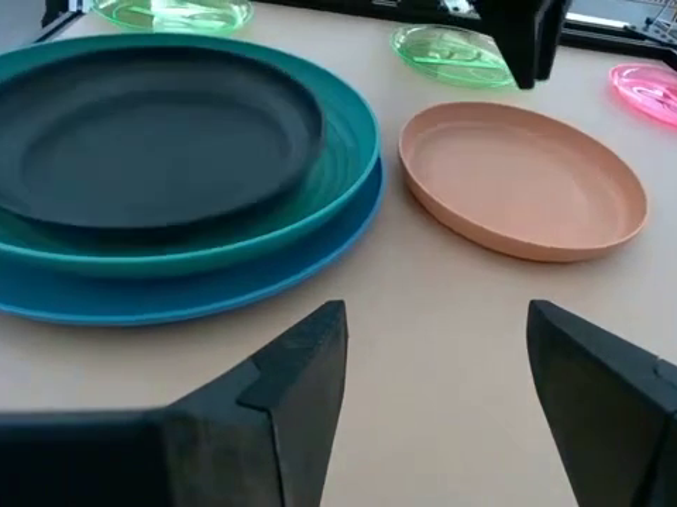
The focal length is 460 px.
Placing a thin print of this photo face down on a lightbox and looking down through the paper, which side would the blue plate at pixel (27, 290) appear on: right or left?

Right.

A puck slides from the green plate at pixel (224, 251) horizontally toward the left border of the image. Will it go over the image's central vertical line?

No.

